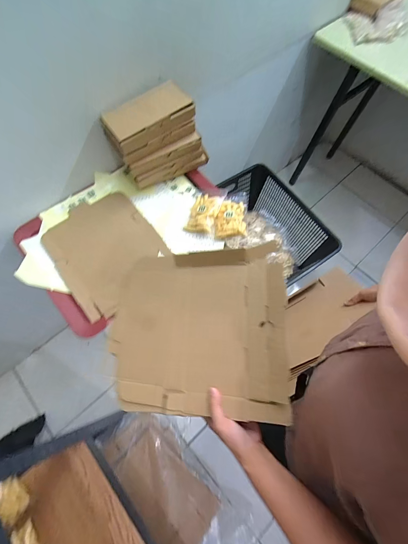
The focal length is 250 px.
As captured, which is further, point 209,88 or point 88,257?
point 209,88

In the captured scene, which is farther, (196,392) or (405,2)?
(405,2)

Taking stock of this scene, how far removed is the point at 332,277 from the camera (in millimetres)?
772

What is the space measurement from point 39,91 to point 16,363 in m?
1.140

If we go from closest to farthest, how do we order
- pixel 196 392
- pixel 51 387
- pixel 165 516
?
pixel 196 392
pixel 165 516
pixel 51 387

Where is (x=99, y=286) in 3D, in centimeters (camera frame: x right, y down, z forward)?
(-25.8, 3.5, 62.0)

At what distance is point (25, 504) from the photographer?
55.5 centimetres

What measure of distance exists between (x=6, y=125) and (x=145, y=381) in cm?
62.6

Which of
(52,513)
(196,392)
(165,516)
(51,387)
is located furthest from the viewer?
(51,387)

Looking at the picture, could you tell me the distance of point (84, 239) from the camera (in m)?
0.665

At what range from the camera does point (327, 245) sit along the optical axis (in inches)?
45.87

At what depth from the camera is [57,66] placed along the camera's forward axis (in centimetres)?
46.7

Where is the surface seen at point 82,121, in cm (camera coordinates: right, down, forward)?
(-27.9, -34.5, 57.3)

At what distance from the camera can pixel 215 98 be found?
36.84 inches

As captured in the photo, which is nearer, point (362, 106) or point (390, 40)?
point (390, 40)

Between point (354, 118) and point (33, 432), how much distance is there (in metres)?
2.149

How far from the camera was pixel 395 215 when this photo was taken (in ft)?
5.453

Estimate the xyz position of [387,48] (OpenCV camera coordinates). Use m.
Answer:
(0.640, -0.778, 0.874)

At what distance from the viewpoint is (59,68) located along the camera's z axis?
0.468 m

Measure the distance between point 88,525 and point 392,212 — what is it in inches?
82.77

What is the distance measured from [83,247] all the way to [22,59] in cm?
38.1

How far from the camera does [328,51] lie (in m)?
1.038

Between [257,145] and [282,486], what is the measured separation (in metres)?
1.459
